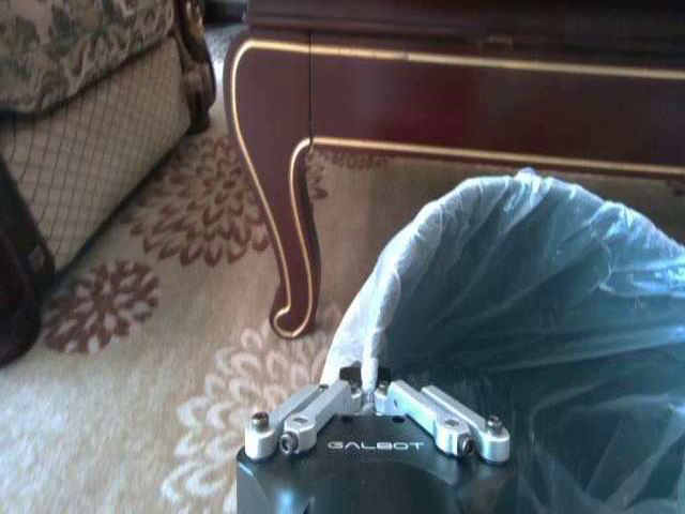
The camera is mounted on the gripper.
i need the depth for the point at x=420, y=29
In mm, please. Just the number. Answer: 404
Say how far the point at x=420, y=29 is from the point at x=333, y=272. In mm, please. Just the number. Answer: 499
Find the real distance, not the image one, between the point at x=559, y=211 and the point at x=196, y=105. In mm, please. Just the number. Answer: 1194
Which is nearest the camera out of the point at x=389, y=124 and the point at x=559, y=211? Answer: point at x=559, y=211
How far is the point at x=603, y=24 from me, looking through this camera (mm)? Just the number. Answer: 380
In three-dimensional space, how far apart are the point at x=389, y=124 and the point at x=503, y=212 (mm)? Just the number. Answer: 297
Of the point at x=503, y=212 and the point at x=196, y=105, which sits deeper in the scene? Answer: point at x=196, y=105
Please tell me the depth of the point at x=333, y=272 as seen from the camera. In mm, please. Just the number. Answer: 834
